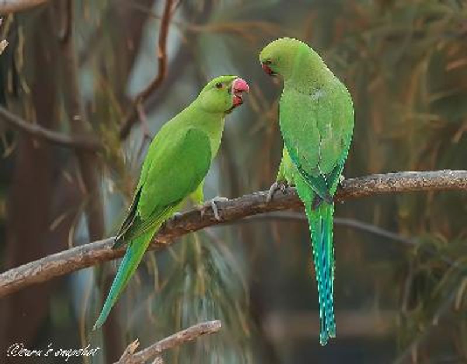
[request] Would the green parrot @ column 313, row 150 go between two walls 0.36 feet apart? Yes or no?
[reply] yes
